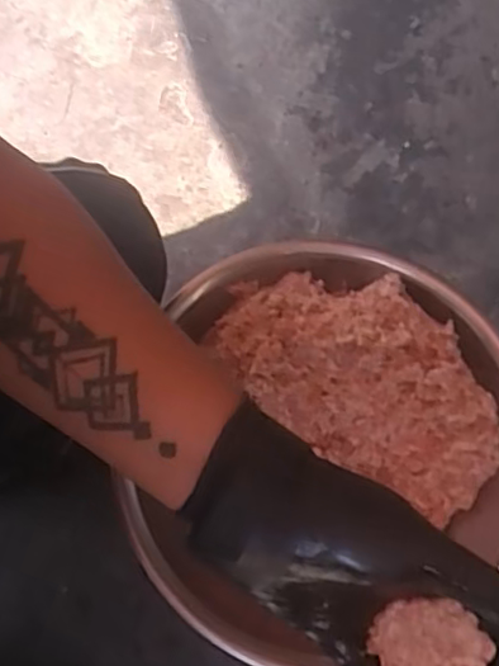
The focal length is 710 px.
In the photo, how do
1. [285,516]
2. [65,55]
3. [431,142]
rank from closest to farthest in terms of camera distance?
[285,516] → [431,142] → [65,55]

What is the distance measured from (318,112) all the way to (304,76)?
60 mm

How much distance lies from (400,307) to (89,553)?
0.498 metres

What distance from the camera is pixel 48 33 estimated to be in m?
1.027

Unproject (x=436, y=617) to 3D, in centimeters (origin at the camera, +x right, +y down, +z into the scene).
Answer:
(9.0, 13.7, 36.6)

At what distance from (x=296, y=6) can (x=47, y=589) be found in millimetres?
845

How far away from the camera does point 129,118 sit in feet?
3.276

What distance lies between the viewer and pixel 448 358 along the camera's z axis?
0.551 meters

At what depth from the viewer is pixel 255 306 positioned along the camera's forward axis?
56.7 cm

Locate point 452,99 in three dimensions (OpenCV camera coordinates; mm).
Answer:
(268, -309, 928)

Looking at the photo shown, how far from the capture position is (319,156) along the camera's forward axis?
96.8 cm

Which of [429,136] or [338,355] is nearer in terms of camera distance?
[338,355]

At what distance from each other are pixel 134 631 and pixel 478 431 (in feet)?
1.605

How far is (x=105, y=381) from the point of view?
343 mm

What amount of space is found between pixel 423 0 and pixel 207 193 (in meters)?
0.393

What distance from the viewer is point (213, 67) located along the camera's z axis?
1.028 meters

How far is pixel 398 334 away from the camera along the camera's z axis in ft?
1.766

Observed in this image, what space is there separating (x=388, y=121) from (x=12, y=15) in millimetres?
590

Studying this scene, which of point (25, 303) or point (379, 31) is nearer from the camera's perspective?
point (25, 303)

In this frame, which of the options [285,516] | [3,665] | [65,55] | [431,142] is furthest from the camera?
[65,55]

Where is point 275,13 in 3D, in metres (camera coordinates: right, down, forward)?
(0.039, -0.470, 1.009)

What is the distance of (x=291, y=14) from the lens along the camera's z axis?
100.4 centimetres

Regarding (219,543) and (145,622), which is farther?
(145,622)
